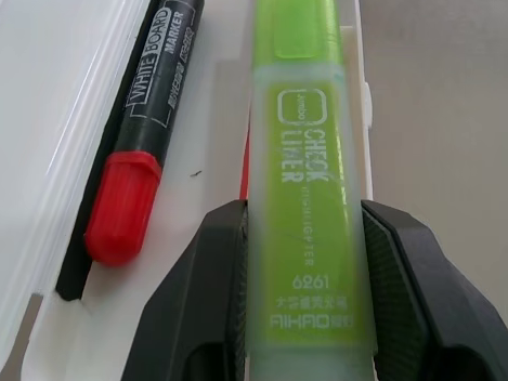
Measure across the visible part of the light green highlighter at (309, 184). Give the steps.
True size ≈ 2.3 cm
Endpoints: (249, 184), (356, 184)
Apparent size = 356 − 249 = 107 px
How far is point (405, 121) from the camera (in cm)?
15.0
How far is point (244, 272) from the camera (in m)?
0.08
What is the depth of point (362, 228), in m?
0.09
